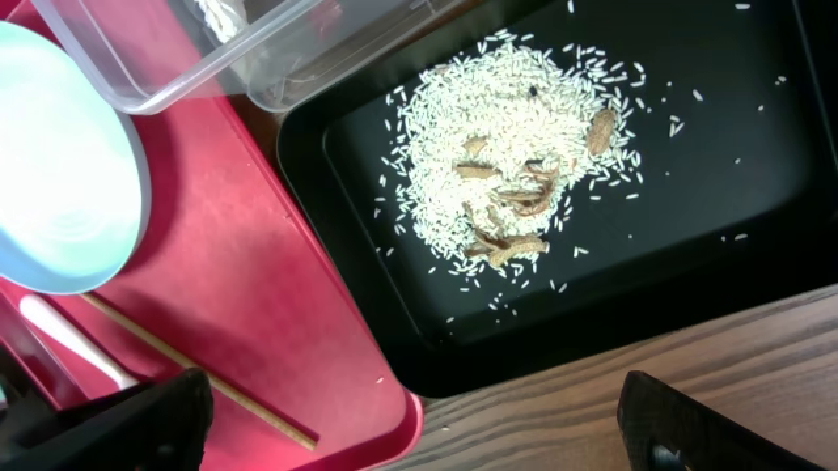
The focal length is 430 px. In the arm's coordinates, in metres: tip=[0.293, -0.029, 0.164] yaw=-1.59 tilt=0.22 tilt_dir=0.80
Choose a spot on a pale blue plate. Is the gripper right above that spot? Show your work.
Pale blue plate: pixel (73, 168)
Where the gripper would land: (462, 217)
Offset right in the picture ≈ -0.272 m
Offset up in the picture ≈ 0.022 m
Picture right, in the arm's axes = (cos(yaw), sin(yaw)) = (cos(-1.59), sin(-1.59)) = (-0.019, -1.000)
Picture up, in the arm's axes = (-sin(yaw), cos(yaw)) = (1.000, -0.019)
Move = offset right * picture right + offset up * picture up = -0.272 * (-0.019, -1.000) + 0.022 * (1.000, -0.019) = (0.027, 0.272) m
Goal = tip + move = (0.293, -0.029) + (0.027, 0.272) = (0.320, 0.243) m
Distance to move = sqrt(0.027^2 + 0.272^2) = 0.273 m
Lined up (within 0.02 m)? 0.273 >= 0.02, so no
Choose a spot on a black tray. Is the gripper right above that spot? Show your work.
Black tray: pixel (661, 280)
Where the gripper would land: (462, 217)
Offset right in the picture ≈ 0.118 m
Offset up in the picture ≈ -0.033 m
Picture right, in the arm's axes = (cos(yaw), sin(yaw)) = (cos(-1.59), sin(-1.59)) = (-0.019, -1.000)
Picture up, in the arm's axes = (-sin(yaw), cos(yaw)) = (1.000, -0.019)
Move = offset right * picture right + offset up * picture up = 0.118 * (-0.019, -1.000) + (-0.033) * (1.000, -0.019) = (-0.035, -0.117) m
Goal = tip + move = (0.293, -0.029) + (-0.035, -0.117) = (0.258, -0.146) m
Distance to move = sqrt((-0.035)^2 + (-0.117)^2) = 0.122 m
Lined up (within 0.02 m)? 0.122 >= 0.02, so no
